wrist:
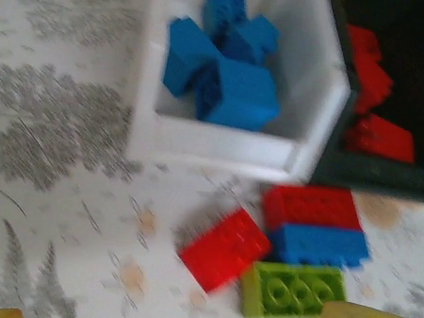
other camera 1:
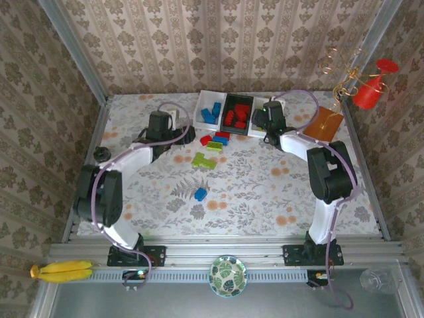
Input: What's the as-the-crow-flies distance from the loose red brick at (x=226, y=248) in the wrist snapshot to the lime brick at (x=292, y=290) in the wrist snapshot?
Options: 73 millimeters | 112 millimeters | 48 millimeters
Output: 48 millimeters
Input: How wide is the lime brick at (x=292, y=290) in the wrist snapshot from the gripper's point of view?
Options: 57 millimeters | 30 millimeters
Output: 30 millimeters
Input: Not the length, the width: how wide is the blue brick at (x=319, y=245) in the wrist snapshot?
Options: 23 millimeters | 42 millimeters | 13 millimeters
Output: 23 millimeters
